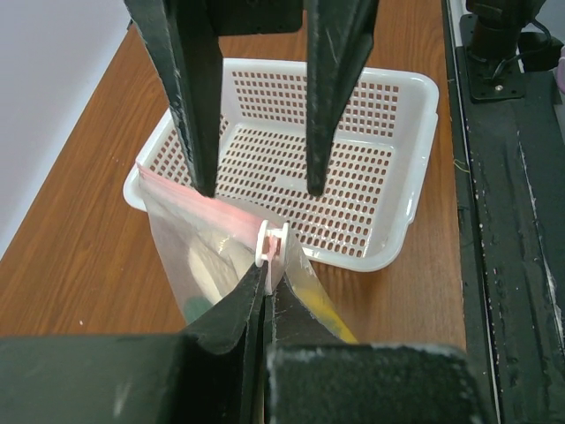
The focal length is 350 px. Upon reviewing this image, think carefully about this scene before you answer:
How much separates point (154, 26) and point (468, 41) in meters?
0.60

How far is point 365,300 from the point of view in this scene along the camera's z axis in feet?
1.34

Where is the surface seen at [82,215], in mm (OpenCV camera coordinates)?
(-344, 2, 571)

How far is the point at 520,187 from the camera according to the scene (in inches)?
16.96

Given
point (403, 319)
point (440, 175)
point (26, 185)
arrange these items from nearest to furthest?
1. point (403, 319)
2. point (440, 175)
3. point (26, 185)

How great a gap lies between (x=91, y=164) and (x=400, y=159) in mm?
538

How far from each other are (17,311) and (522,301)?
67.7 cm

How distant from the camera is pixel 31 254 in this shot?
0.56 m

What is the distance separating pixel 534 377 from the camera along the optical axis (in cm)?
33.9

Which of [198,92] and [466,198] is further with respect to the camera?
[466,198]

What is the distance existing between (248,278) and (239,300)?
0.02m

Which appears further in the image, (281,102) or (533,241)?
(281,102)

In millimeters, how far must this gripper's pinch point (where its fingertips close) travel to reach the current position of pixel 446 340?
308

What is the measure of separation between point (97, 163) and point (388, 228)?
20.61 inches

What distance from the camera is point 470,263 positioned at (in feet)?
1.34

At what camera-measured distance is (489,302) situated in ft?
1.25

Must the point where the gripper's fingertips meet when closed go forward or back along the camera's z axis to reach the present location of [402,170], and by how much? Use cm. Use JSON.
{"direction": "forward", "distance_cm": 26.4}

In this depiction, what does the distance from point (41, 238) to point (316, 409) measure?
67.9 centimetres

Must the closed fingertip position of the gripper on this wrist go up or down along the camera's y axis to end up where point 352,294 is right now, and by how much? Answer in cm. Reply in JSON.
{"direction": "down", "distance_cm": 7.2}

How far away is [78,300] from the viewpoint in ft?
1.62

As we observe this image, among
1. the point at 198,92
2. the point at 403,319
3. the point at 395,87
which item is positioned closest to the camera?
the point at 198,92

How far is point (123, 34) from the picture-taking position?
834 millimetres

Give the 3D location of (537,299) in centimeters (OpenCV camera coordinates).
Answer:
(27.0, 9.2, 36.9)

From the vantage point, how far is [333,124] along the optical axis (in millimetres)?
116

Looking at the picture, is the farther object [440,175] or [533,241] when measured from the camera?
[440,175]

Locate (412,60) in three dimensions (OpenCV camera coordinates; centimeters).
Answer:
(21.2, -26.2, 58.1)

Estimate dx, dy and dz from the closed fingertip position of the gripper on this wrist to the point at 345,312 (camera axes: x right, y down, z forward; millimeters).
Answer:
(76, 91, 260)
